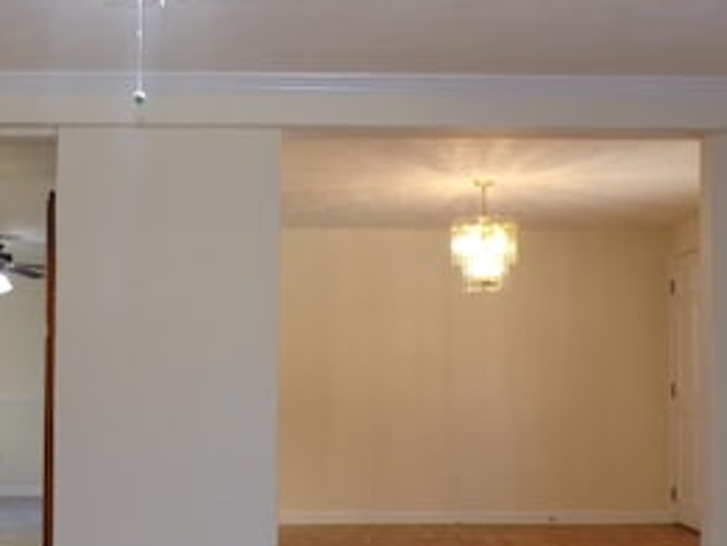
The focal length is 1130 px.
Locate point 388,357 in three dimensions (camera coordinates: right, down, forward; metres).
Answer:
(0.19, 0.65, 8.53)

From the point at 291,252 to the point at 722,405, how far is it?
4.60 m

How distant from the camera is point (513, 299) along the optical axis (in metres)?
8.60

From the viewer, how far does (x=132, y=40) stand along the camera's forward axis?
12.8 feet

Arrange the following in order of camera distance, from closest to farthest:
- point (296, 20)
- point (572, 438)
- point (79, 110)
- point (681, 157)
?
point (296, 20) → point (79, 110) → point (681, 157) → point (572, 438)

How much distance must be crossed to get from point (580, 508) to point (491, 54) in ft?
17.3

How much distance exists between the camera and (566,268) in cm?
866

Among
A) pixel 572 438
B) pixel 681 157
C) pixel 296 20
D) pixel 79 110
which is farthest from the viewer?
pixel 572 438

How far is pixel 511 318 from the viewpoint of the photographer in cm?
859

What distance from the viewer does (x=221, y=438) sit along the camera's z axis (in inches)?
173

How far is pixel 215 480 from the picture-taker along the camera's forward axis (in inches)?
173

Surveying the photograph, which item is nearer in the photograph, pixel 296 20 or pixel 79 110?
pixel 296 20

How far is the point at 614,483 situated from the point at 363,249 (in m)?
2.59

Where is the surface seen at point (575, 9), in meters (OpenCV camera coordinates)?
(0.65, -0.80, 3.52)

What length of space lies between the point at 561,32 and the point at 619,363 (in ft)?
17.2

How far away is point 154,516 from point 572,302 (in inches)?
195

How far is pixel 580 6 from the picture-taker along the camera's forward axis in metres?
3.49

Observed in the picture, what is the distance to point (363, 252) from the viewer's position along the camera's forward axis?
8.60 m

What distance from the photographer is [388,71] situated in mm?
4292

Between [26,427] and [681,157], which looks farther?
[26,427]

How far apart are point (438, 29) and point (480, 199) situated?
3.63 meters

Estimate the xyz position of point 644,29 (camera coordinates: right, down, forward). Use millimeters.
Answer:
(915, -792, 3756)
